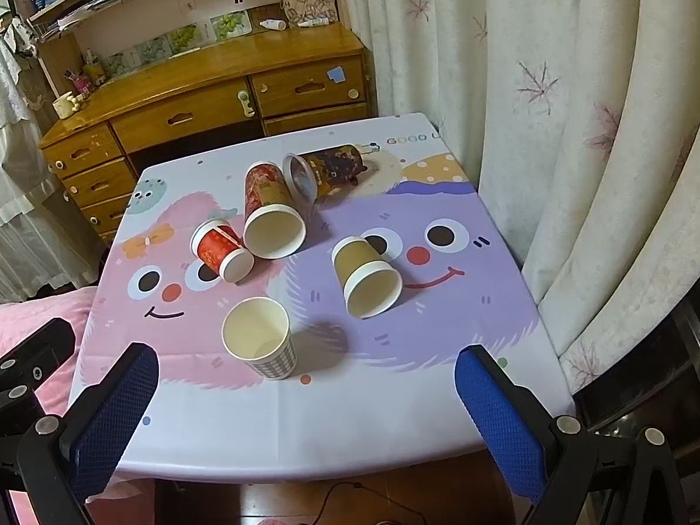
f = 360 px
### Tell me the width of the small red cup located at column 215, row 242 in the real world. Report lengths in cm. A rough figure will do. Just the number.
8

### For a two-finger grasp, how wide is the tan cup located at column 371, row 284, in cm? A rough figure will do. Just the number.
8

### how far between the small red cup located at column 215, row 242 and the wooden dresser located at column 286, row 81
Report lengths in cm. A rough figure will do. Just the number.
99

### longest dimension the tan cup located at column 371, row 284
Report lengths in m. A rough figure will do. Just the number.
0.13

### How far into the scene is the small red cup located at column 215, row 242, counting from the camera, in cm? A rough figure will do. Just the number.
63

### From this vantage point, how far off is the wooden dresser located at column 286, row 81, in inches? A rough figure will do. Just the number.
53

